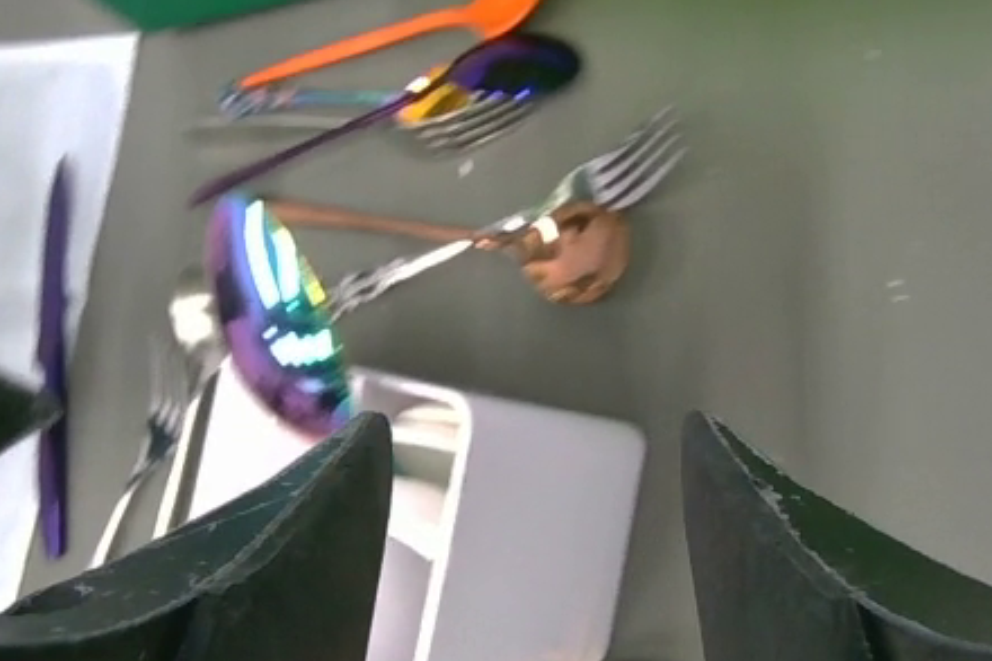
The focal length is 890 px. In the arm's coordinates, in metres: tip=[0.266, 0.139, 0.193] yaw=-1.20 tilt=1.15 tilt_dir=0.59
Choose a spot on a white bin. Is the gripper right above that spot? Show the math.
White bin: pixel (510, 596)
Going straight down, the gripper lands at: (763, 476)
Error right in the picture ≈ -0.050 m
Error up in the picture ≈ -0.035 m
Picture right, in the arm's axes = (cos(yaw), sin(yaw)) = (cos(-1.20), sin(-1.20)) = (0.362, -0.932)
Picture up, in the arm's axes = (-sin(yaw), cos(yaw)) = (0.932, 0.362)
Move = error right * picture right + error up * picture up = -0.050 * (0.362, -0.932) + (-0.035) * (0.932, 0.362) = (-0.051, 0.034) m
Target = tip + move = (0.266, 0.139) + (-0.051, 0.034) = (0.215, 0.173) m
Length of the move = sqrt((-0.051)^2 + 0.034^2) = 0.061 m
Lined up (within 0.02 m)? 0.061 >= 0.02, so no
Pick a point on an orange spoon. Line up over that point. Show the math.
Orange spoon: pixel (400, 32)
Going straight down, the gripper lands at: (763, 476)
Error right in the picture ≈ -0.152 m
Error up in the picture ≈ 0.200 m
Picture right, in the arm's axes = (cos(yaw), sin(yaw)) = (cos(-1.20), sin(-1.20)) = (0.362, -0.932)
Picture up, in the arm's axes = (-sin(yaw), cos(yaw)) = (0.932, 0.362)
Move = error right * picture right + error up * picture up = -0.152 * (0.362, -0.932) + 0.200 * (0.932, 0.362) = (0.131, 0.214) m
Target = tip + move = (0.266, 0.139) + (0.131, 0.214) = (0.397, 0.353) m
Length of the move = sqrt(0.131^2 + 0.214^2) = 0.251 m
Lined up before moving (within 0.02 m)? 0.251 >= 0.02, so no
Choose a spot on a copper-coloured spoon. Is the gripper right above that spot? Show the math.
Copper-coloured spoon: pixel (569, 249)
Going straight down, the gripper lands at: (763, 476)
Error right in the picture ≈ -0.059 m
Error up in the picture ≈ 0.080 m
Picture right, in the arm's axes = (cos(yaw), sin(yaw)) = (cos(-1.20), sin(-1.20)) = (0.362, -0.932)
Picture up, in the arm's axes = (-sin(yaw), cos(yaw)) = (0.932, 0.362)
Move = error right * picture right + error up * picture up = -0.059 * (0.362, -0.932) + 0.080 * (0.932, 0.362) = (0.053, 0.084) m
Target = tip + move = (0.266, 0.139) + (0.053, 0.084) = (0.319, 0.223) m
Length of the move = sqrt(0.053^2 + 0.084^2) = 0.099 m
Lined up (within 0.02 m)? 0.099 >= 0.02, so no
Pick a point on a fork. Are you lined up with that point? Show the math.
Fork: pixel (603, 177)
Going straight down, the gripper lands at: (763, 476)
Error right in the picture ≈ -0.056 m
Error up in the picture ≈ 0.116 m
Picture right, in the arm's axes = (cos(yaw), sin(yaw)) = (cos(-1.20), sin(-1.20)) = (0.362, -0.932)
Picture up, in the arm's axes = (-sin(yaw), cos(yaw)) = (0.932, 0.362)
Move = error right * picture right + error up * picture up = -0.056 * (0.362, -0.932) + 0.116 * (0.932, 0.362) = (0.088, 0.094) m
Target = tip + move = (0.266, 0.139) + (0.088, 0.094) = (0.354, 0.233) m
Length of the move = sqrt(0.088^2 + 0.094^2) = 0.129 m
Lined up (within 0.02 m)? 0.129 >= 0.02, so no
